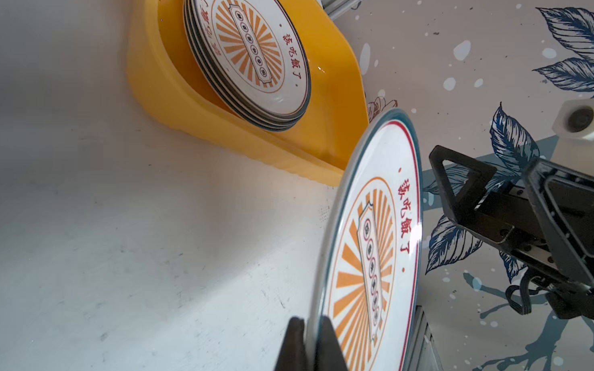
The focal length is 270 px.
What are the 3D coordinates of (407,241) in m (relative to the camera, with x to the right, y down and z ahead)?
(0.084, 0.039, 0.204)

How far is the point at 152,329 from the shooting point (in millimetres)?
199

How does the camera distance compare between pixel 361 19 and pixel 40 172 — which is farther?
pixel 361 19

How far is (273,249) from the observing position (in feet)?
1.018

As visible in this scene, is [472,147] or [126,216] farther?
[472,147]

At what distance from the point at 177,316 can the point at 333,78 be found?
42.2 centimetres

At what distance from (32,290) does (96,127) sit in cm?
10.1

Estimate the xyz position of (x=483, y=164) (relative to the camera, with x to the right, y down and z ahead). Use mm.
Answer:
(189, -20, 265)

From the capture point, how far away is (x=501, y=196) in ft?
0.873

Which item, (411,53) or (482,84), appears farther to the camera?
(411,53)

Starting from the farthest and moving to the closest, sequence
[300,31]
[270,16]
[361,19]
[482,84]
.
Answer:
[361,19] > [482,84] > [300,31] > [270,16]

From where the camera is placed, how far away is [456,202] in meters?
0.272

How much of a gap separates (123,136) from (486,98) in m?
0.596

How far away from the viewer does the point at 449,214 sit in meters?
0.279

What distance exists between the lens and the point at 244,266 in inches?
10.78

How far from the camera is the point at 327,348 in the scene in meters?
0.078

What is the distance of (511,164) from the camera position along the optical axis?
50.5cm

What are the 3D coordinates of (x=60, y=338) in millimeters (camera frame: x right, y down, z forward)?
(-133, 80, 162)

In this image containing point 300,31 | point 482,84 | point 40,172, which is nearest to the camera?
point 40,172

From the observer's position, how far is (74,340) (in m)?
0.166

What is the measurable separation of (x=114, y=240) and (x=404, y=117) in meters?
0.202

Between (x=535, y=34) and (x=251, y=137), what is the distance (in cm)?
55.3

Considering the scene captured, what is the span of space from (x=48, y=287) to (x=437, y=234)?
25.58 inches
